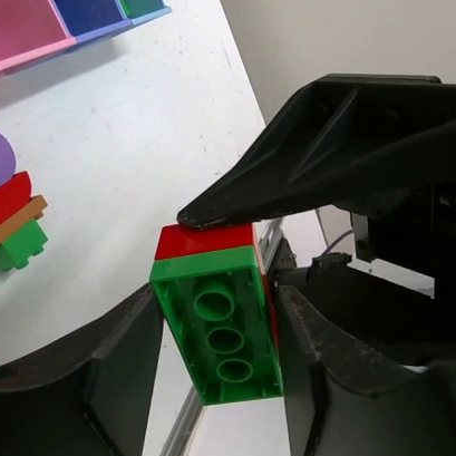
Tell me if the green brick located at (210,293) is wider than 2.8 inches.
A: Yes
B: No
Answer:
B
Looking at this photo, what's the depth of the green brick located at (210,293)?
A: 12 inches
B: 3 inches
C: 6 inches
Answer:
C
